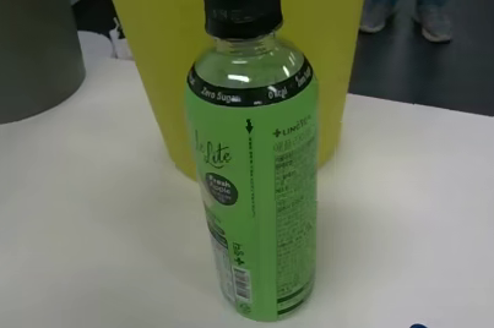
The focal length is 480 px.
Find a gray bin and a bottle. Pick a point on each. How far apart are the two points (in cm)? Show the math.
Gray bin: pixel (10, 33), depth ≈ 44.9 cm
Bottle: pixel (253, 111), depth ≈ 19.6 cm
Difference in the image plane ≈ 25.0 cm
Depth difference = 44.9 − 19.6 = 25.3 cm
Distance = √(difference in the image plane² + depth difference²) = √(25.0² + 25.3²) = 35.6 cm
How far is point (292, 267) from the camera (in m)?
0.270
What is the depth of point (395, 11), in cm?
210.1
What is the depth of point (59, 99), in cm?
52.4
